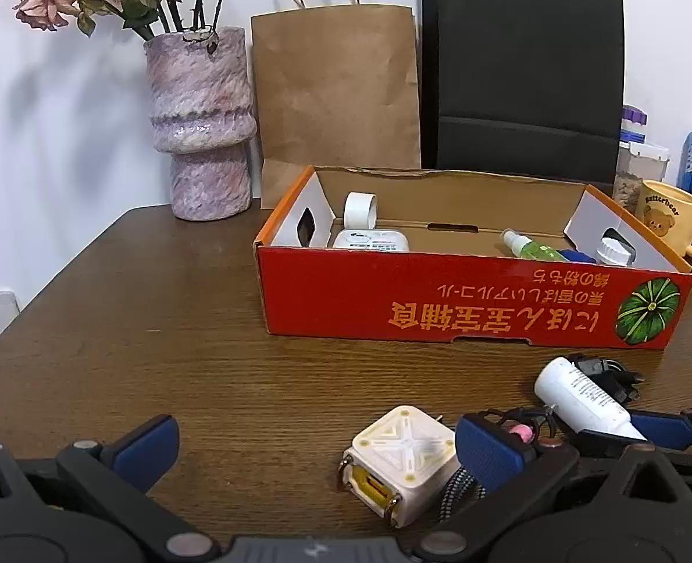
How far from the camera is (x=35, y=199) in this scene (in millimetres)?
614

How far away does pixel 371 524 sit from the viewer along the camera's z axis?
178 mm

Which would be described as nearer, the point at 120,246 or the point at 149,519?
the point at 149,519

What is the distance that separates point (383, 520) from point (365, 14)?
1.720ft

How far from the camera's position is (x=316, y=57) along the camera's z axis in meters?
0.490

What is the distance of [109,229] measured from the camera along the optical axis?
1.725ft

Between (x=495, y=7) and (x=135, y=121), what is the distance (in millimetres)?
519

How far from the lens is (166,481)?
19.6cm

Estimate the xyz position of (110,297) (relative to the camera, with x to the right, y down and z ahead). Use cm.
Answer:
(-22.0, 1.2, 36.6)

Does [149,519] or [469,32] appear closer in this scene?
[149,519]

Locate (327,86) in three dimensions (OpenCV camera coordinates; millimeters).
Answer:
(-20, -242, 501)

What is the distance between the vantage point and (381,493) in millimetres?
172

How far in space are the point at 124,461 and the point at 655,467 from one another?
0.421 ft

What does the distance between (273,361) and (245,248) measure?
19.7 cm

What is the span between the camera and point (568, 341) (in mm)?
290

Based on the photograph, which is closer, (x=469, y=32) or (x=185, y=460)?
(x=185, y=460)

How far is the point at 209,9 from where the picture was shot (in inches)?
19.56

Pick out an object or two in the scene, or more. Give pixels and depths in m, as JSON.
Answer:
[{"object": "red cardboard box", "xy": [437, 301], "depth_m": 0.282}, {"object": "cream wall charger", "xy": [402, 467], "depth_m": 0.171}, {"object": "black bag", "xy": [524, 74], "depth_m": 0.446}, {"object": "white tape roll", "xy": [360, 209], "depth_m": 0.446}, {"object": "green spray bottle", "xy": [530, 245], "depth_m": 0.387}, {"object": "brown paper bag", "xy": [338, 91], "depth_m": 0.502}]
